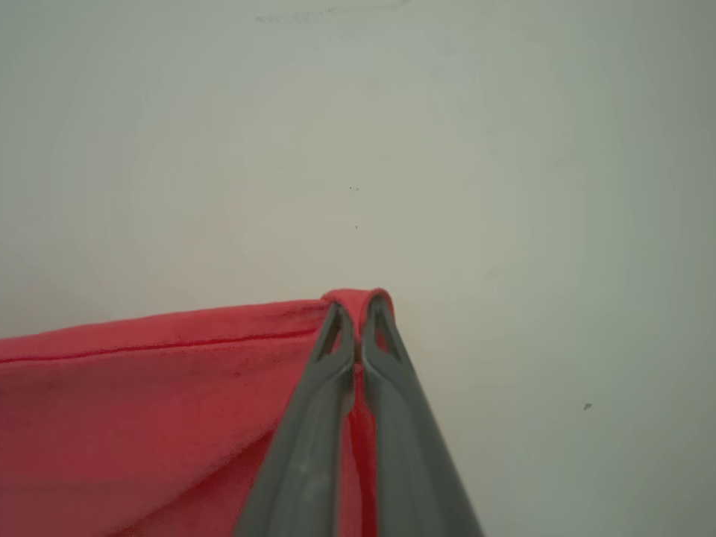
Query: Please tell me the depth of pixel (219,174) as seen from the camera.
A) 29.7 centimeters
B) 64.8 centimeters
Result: A)
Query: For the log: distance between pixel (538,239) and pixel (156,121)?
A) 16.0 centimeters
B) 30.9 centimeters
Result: B)
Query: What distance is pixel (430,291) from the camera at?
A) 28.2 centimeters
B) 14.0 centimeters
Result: A)
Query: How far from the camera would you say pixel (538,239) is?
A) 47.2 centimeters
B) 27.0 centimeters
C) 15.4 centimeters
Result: B)
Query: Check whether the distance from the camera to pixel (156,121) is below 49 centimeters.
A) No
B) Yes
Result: B)
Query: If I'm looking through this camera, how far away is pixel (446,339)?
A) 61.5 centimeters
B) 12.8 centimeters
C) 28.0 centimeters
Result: C)
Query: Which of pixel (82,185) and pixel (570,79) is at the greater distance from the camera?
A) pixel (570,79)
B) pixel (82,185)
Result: B)
